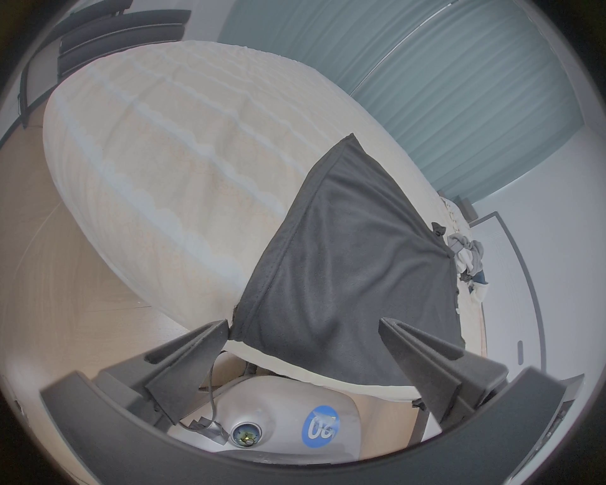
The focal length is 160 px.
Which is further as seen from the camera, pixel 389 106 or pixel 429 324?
pixel 389 106

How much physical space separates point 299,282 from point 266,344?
55 mm

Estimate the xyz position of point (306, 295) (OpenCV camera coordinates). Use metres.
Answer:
(0.003, 0.044, 0.132)

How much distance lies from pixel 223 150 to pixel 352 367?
0.824 feet

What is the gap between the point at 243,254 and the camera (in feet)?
0.40

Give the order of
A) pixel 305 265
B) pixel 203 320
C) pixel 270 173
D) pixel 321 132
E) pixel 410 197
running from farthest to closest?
1. pixel 410 197
2. pixel 321 132
3. pixel 270 173
4. pixel 305 265
5. pixel 203 320

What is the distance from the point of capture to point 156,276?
9.0 centimetres

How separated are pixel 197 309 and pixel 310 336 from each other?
88mm

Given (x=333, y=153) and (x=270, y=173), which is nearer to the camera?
(x=270, y=173)

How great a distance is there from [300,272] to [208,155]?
0.14m

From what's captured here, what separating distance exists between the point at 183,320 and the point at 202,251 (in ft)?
0.18

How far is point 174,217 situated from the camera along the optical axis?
0.10m

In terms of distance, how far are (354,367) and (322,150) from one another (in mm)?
302

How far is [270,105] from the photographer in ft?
0.75

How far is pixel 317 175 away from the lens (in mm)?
205

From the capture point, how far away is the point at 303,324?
0.12 m

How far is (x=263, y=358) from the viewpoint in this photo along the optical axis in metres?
0.12

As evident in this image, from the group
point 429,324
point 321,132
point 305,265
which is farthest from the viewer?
point 321,132

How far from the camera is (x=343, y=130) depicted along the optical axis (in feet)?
1.18

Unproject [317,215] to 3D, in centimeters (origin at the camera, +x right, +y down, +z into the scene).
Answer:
(1.6, -2.9, 17.3)

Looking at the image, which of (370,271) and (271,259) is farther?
(370,271)

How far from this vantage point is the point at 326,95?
19.07 inches

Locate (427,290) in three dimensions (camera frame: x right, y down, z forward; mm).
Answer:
(243, 93, 263)
